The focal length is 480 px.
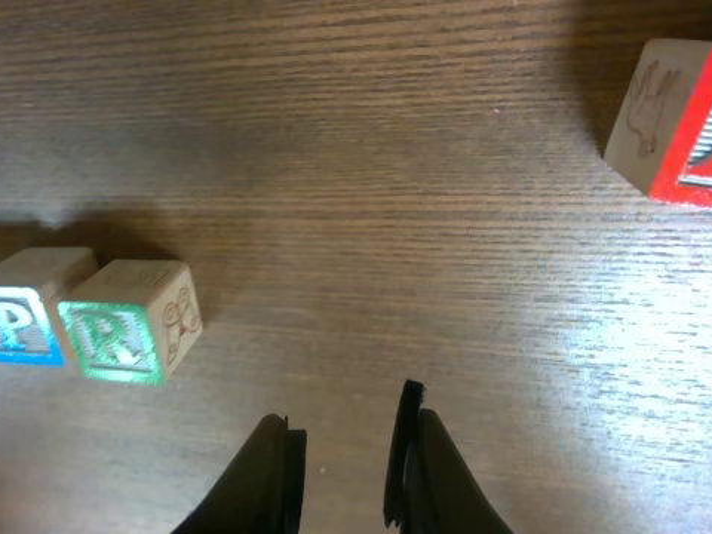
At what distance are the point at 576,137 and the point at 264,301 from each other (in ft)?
0.353

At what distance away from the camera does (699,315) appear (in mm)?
149

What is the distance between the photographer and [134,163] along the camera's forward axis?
0.492 feet

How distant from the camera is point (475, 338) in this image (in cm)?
16.3

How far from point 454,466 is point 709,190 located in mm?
81

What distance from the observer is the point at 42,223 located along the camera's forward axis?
0.541 feet

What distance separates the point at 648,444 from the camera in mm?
173

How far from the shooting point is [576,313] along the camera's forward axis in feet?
0.506

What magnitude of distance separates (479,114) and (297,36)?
0.053m

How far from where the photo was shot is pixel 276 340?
0.174 meters

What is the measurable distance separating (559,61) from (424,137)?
37mm

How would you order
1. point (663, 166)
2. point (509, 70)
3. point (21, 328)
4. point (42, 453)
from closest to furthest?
1. point (663, 166)
2. point (509, 70)
3. point (21, 328)
4. point (42, 453)

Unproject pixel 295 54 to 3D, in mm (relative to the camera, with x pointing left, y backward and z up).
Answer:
(17, -130, 58)

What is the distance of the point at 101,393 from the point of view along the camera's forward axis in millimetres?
201

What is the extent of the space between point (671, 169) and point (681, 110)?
0.012 meters

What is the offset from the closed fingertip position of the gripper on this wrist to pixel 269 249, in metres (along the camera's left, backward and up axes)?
(0.021, -0.063, 0.040)

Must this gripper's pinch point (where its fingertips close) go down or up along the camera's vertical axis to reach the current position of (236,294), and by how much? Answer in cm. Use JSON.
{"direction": "up", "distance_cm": 2.5}

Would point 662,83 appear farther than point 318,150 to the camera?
No

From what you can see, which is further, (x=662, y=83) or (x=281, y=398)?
(x=281, y=398)

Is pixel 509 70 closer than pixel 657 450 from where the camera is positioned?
Yes

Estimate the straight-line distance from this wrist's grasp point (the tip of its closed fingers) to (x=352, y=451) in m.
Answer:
0.107

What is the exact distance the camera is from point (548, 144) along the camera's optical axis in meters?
0.133

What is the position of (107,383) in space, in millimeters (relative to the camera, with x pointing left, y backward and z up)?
(106, -197, -50)

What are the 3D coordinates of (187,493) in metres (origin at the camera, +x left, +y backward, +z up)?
(0.080, -0.223, -0.108)

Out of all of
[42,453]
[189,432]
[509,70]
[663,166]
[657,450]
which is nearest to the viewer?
[663,166]

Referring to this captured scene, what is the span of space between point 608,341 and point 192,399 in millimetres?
155

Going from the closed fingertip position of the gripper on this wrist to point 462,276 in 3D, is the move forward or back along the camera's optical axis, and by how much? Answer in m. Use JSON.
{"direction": "forward", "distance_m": 0.059}
